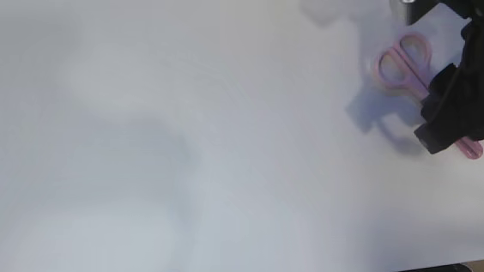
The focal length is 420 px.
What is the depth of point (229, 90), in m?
0.347
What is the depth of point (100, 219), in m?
0.338
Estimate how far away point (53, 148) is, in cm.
33.5
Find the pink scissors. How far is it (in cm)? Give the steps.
Location: (413, 79)
Edge pixels: (397, 89), (418, 34)
Apparent span = √((418 − 397)² + (89 − 34)²) = 59 px
Real span ≈ 5.1 cm
Distance from the camera = focal length × real span ÷ apparent span = 420 × 5.1 ÷ 59 = 36.3 cm
